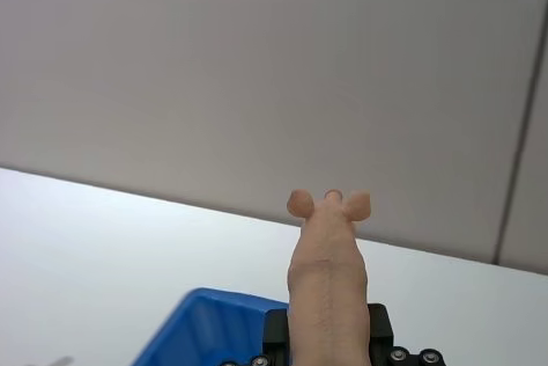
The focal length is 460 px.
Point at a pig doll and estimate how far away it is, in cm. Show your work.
Location: (326, 290)
Edge pixels: (289, 304), (367, 304)
Size in the image = 367 − 289 = 78 px
Real size ≈ 2.7 cm
Depth = focal length × real size ÷ size in the image = 460 × 2.7 ÷ 78 = 15.9 cm
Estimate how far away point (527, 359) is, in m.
0.395
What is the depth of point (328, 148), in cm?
50.3
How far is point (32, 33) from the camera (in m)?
0.573
